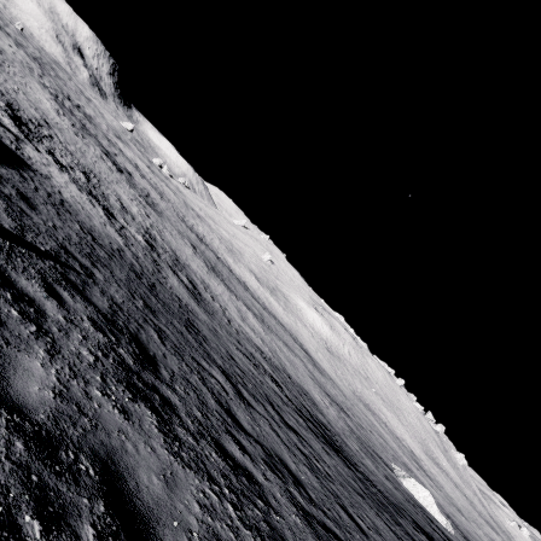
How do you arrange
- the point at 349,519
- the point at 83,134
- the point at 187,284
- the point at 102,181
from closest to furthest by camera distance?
the point at 349,519, the point at 187,284, the point at 102,181, the point at 83,134

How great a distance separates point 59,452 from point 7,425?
45cm

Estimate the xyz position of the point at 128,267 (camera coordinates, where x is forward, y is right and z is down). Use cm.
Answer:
(1390, -528, -8)

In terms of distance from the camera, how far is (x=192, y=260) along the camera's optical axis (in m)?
35.1

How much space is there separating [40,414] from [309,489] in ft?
22.1

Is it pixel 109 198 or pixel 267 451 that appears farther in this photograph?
pixel 109 198

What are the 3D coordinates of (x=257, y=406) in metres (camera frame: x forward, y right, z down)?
(11.32, -0.42, 4.10)

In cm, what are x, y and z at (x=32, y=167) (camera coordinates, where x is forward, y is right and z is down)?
(1541, -984, -420)

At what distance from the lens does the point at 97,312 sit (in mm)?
6595

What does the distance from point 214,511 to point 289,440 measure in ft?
23.8

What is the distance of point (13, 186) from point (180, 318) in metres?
6.52

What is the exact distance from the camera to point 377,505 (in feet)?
45.2

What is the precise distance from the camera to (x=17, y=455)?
8.16 ft

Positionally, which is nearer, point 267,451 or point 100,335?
point 100,335

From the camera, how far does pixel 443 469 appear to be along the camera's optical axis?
77131mm

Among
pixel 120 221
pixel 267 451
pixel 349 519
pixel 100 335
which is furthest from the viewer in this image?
pixel 120 221

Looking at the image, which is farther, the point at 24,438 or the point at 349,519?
the point at 349,519

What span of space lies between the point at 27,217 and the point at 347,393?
56304 millimetres

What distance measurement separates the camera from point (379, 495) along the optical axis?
16.6 m

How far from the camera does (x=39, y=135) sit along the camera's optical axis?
2304 cm

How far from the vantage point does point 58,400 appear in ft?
11.2

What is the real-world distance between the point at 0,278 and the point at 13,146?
47.5 ft

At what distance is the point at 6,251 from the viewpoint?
5.56 meters
